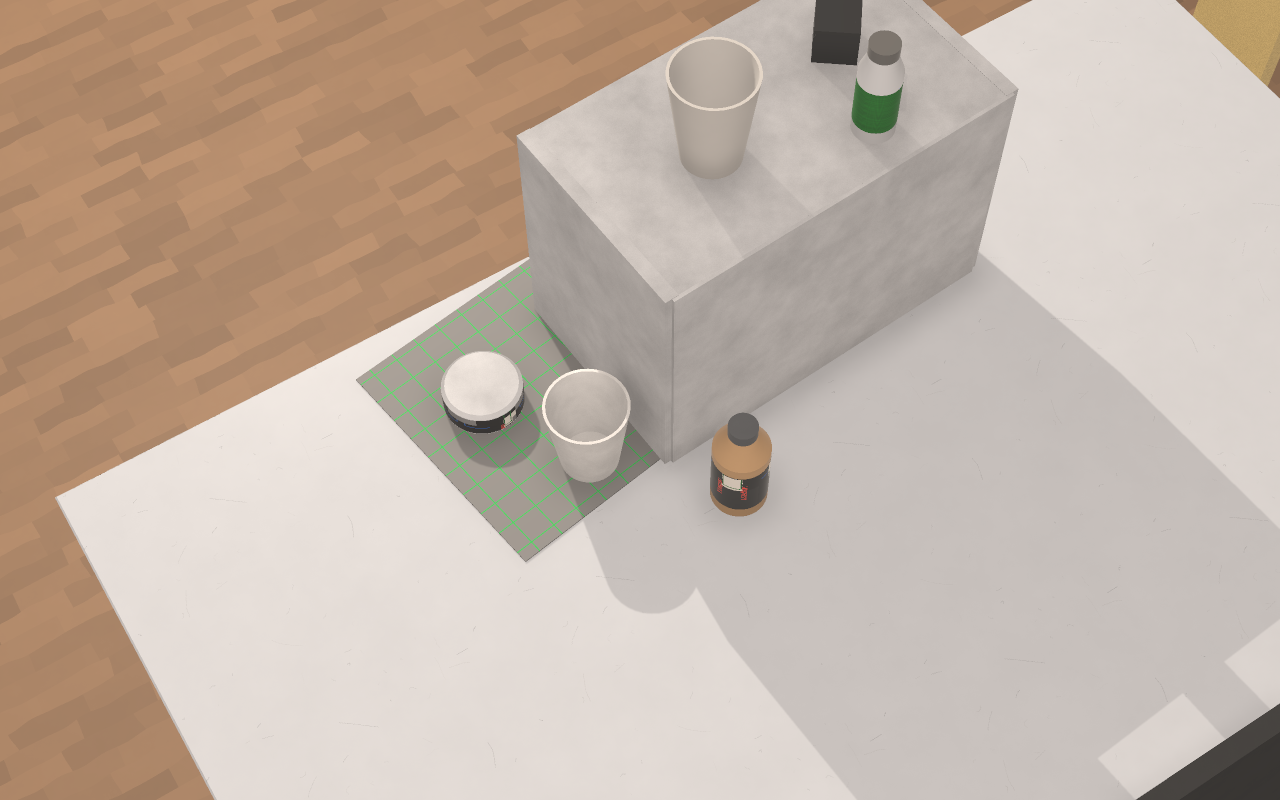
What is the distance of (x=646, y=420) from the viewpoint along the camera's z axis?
187.6cm

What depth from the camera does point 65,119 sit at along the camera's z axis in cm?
331.3

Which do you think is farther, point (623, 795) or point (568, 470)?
point (568, 470)

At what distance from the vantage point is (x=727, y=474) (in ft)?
5.919

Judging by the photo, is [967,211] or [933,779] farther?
[967,211]

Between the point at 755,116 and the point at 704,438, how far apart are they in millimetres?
343

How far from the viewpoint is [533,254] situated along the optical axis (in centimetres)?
190.3

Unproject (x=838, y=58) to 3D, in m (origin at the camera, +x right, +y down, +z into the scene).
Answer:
(0.191, -0.329, 1.789)

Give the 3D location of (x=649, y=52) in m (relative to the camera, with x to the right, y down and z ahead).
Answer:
(0.017, -0.632, 3.381)

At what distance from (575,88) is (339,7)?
485mm

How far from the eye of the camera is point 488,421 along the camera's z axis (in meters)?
1.897

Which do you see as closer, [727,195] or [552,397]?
[727,195]

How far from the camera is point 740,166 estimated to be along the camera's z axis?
1732mm

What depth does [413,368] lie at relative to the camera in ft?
6.446

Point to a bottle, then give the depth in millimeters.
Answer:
[740,466], 1791 millimeters

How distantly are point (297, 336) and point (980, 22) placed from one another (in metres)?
1.371

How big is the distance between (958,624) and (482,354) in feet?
1.827

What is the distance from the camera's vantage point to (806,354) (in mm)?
1912
